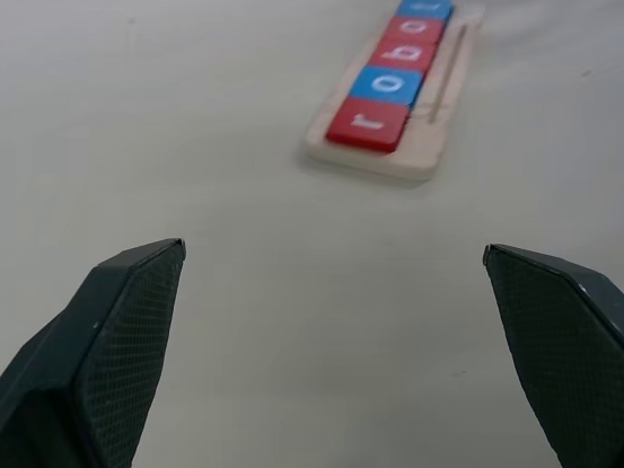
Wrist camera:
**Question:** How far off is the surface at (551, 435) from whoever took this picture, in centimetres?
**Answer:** 7.8 centimetres from the camera.

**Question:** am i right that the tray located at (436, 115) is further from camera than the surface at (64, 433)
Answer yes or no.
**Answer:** Yes

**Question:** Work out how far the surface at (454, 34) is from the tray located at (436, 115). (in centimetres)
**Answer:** That's roughly 7.8 centimetres.

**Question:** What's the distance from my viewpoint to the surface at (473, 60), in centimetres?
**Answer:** 23.6 centimetres from the camera.

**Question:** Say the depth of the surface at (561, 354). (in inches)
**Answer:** 2.9 inches.

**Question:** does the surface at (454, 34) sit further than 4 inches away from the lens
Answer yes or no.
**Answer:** Yes

